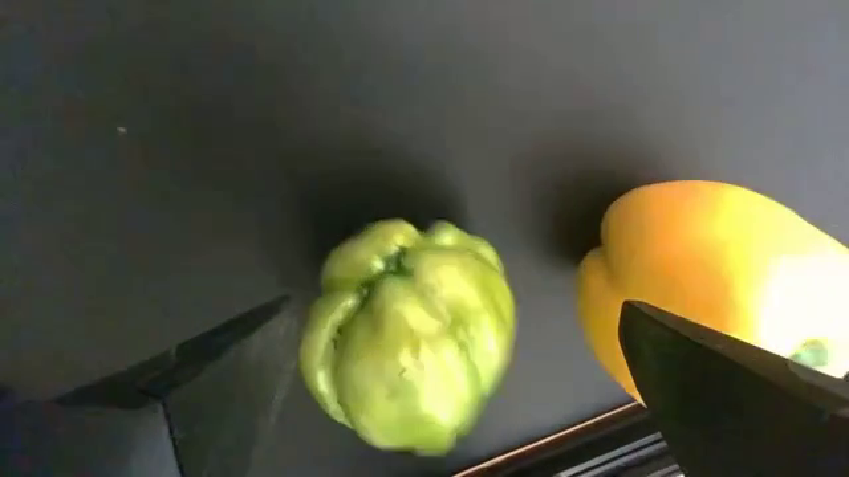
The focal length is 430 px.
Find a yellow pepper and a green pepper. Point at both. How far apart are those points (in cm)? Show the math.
Yellow pepper: pixel (711, 270), depth ≈ 12.0 cm
Green pepper: pixel (407, 335), depth ≈ 10.7 cm
Offset in the image plane ≈ 8.6 cm
Depth offset = 12.0 - 10.7 = 1.3 cm
Total distance = √(offset in the image plane² + depth offset²) = √(8.6² + 1.3²) = 8.7 cm
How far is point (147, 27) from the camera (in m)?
0.110
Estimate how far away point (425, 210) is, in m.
0.157
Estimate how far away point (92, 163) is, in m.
0.125
